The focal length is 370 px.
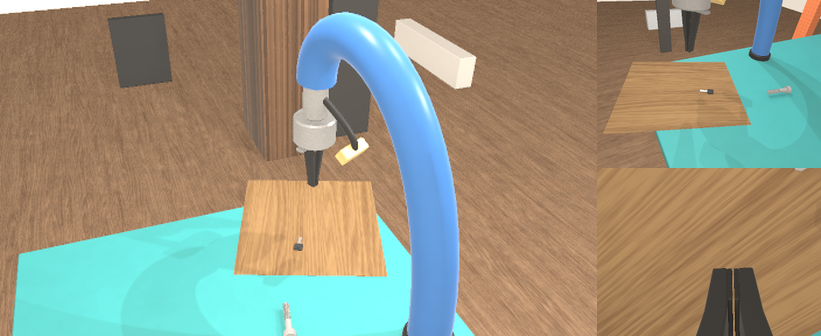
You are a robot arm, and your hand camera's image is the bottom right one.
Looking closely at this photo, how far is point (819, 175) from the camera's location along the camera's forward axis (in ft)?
0.777

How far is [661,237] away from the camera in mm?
270

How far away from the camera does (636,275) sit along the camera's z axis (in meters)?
0.290

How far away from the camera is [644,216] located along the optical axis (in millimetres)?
261

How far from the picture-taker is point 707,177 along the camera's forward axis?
0.796 feet

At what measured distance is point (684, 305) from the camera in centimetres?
30.5

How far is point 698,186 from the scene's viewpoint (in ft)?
0.808

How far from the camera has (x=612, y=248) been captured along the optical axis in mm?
278
